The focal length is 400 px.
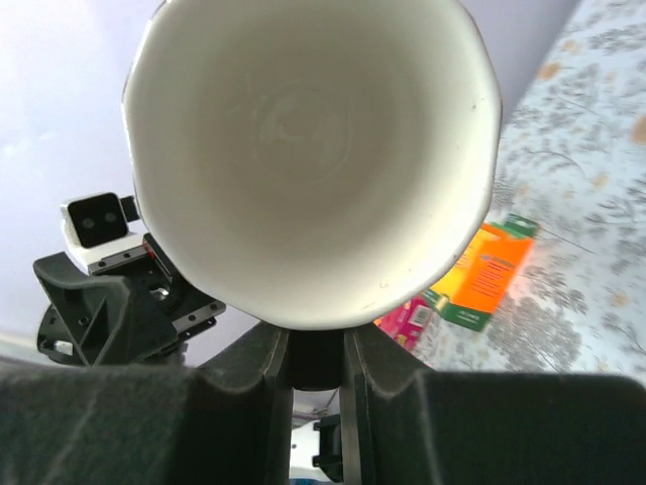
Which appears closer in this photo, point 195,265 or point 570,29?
point 195,265

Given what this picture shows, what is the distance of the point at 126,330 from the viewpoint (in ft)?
0.766

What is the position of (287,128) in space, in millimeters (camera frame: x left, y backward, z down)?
(10, -115, -34)

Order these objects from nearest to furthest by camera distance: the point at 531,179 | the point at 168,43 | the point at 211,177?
the point at 168,43
the point at 211,177
the point at 531,179

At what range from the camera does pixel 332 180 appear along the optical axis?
0.119 metres

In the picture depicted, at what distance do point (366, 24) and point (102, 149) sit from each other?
26.36 inches

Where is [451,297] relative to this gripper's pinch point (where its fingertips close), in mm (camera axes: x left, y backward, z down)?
(-166, -360, 46)

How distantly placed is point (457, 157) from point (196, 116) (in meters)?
0.067

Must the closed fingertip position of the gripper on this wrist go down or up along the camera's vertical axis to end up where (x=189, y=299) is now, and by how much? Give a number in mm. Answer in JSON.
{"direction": "down", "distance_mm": 24}

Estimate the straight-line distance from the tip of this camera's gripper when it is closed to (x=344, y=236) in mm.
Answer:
42

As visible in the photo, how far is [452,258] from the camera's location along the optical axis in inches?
3.88

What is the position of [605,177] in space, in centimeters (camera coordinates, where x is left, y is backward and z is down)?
(-31.4, -43.6, -7.7)

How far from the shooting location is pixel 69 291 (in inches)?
10.53

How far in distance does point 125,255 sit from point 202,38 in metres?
0.276

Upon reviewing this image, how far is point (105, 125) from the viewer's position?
0.625 m

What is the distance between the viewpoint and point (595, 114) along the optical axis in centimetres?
48.0

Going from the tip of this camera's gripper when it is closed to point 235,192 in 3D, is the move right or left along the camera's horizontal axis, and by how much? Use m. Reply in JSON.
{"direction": "left", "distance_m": 0.024}

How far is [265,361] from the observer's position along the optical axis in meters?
0.086

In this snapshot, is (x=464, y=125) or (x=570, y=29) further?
(x=570, y=29)

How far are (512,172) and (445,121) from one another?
55.9cm

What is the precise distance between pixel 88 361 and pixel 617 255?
0.473m

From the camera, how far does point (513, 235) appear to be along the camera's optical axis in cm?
49.9

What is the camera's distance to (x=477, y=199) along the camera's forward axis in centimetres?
9.6

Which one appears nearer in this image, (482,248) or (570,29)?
(482,248)

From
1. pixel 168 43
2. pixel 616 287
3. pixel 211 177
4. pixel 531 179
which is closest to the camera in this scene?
pixel 168 43

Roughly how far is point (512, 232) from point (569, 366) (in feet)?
0.569

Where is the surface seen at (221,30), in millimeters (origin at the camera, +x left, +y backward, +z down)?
(24, -93, -51)
